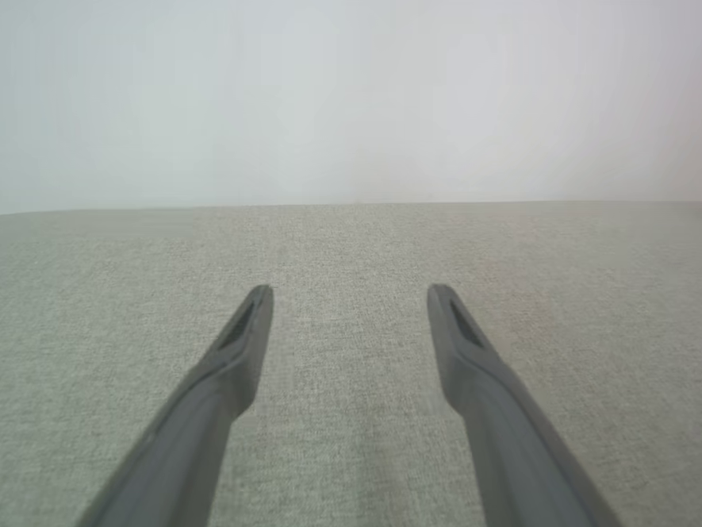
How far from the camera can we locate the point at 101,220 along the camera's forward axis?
33.2cm

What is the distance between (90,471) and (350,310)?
0.463 feet

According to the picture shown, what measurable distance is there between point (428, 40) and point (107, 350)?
1.590 feet

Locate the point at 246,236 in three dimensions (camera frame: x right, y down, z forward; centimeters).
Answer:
(-8.2, -2.1, 30.1)

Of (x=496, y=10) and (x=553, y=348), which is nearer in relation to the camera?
(x=553, y=348)

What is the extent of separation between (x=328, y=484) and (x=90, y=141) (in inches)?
20.16

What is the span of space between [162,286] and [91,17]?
371mm

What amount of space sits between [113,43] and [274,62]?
0.585 feet

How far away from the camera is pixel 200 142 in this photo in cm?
49.4

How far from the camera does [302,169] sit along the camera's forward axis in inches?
20.99

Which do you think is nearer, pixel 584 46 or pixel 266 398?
pixel 266 398

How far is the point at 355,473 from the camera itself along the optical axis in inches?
5.70

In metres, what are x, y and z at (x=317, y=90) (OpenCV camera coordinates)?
(-0.041, -0.216, 0.489)

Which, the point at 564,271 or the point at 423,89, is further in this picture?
the point at 423,89

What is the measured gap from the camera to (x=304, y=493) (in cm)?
13.7

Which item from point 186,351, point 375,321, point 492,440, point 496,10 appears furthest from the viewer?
point 496,10

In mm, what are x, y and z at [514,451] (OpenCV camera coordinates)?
(27, 31, 61)

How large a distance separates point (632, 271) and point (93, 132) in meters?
0.580

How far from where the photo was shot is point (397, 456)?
15.1 centimetres

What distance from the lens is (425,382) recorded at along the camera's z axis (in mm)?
182

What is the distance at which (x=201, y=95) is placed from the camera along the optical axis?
1.541ft

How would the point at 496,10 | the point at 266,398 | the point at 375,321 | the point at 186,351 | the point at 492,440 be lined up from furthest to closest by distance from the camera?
the point at 496,10
the point at 375,321
the point at 186,351
the point at 266,398
the point at 492,440

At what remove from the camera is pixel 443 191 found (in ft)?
1.917
